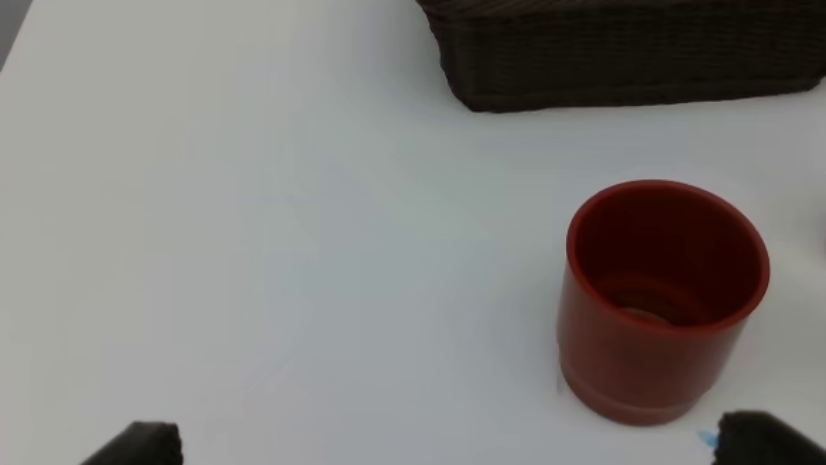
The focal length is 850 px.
In the gripper's forward direction, the gap from the tips to the red cup measures 29.0 centimeters.
Relative to my fingers, the red cup is on my right.
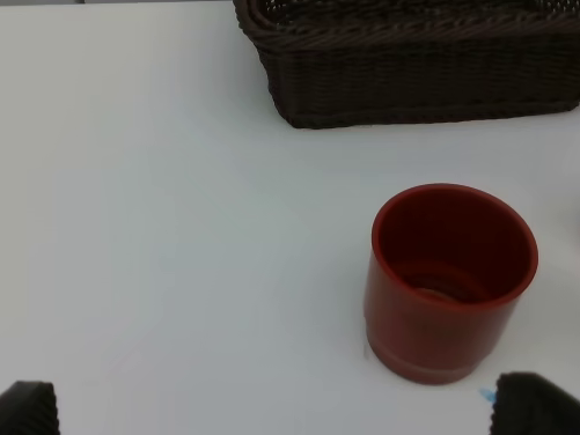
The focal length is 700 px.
In the gripper's forward direction, the gap from the tips to the red cup located at <453, 282> measures 29.1 centimeters.
Relative to my fingers, the red cup located at <453, 282> is on my right.
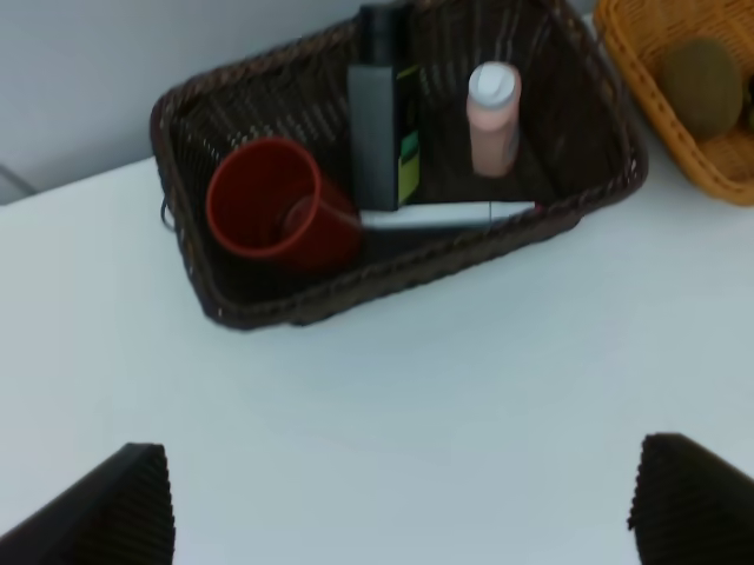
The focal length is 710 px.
In the gripper's forward direction, the gap from the tips to the marker measures 39.7 centimeters.
Relative to my fingers, the red cup is on my left.
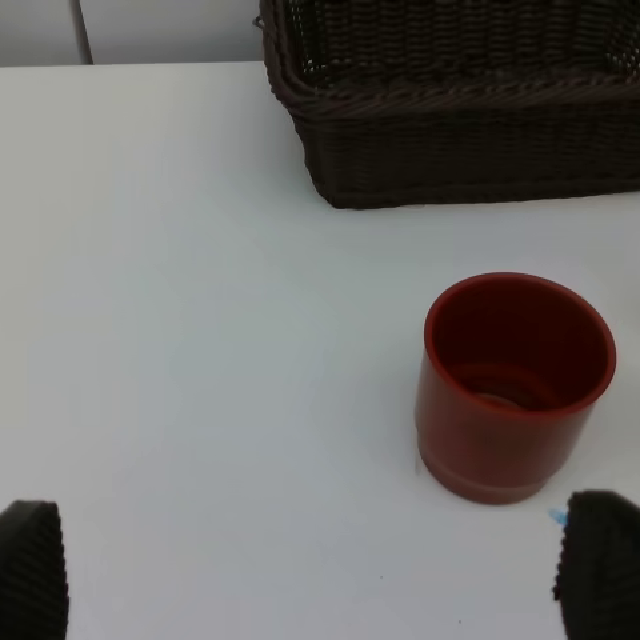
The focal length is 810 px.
In the gripper's forward direction, the gap from the tips to the dark olive basket located at <496, 120> measures 40.2 centimeters.
Relative to my fingers, the dark olive basket located at <496, 120> is on my right.
